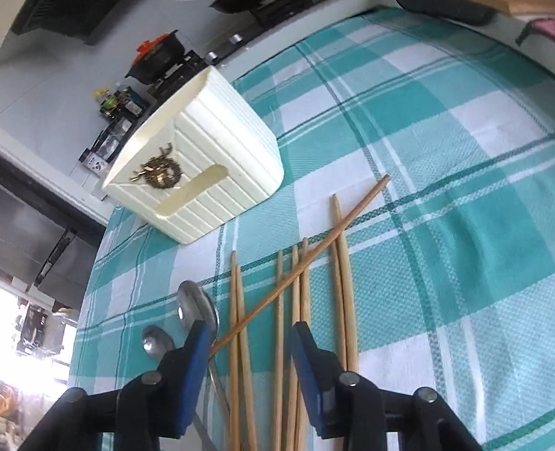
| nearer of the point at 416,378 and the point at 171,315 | the point at 416,378 |
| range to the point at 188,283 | 23.2 cm |
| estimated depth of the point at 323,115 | 30.7 cm |
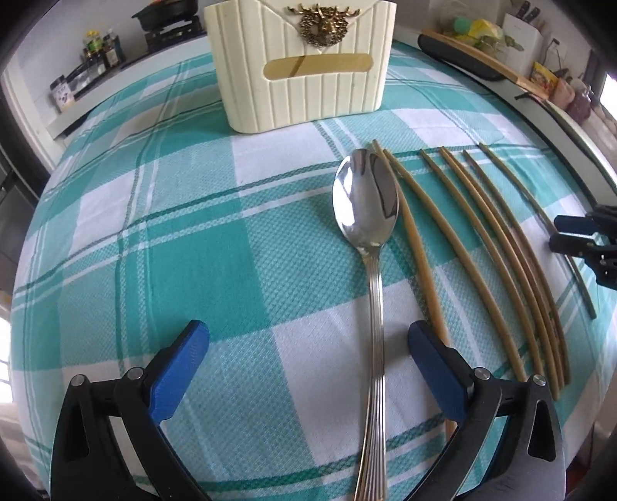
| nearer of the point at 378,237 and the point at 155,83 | the point at 378,237 |
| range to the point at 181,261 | 13.1 cm |
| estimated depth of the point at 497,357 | 9.6 cm |
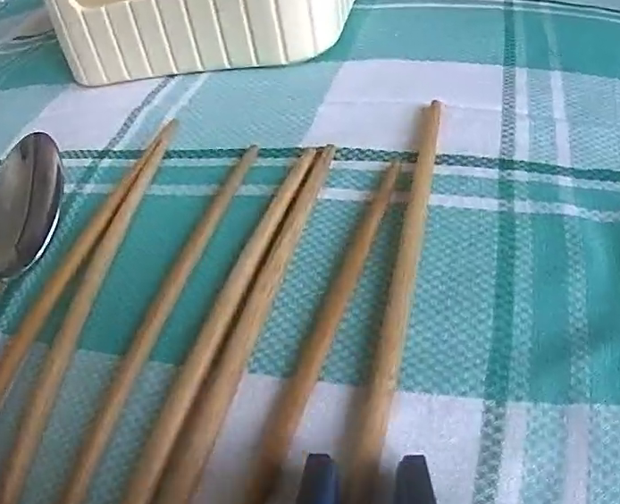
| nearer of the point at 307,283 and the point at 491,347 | the point at 491,347 |
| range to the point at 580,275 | 15.3 cm |
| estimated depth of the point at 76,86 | 30.0 cm |
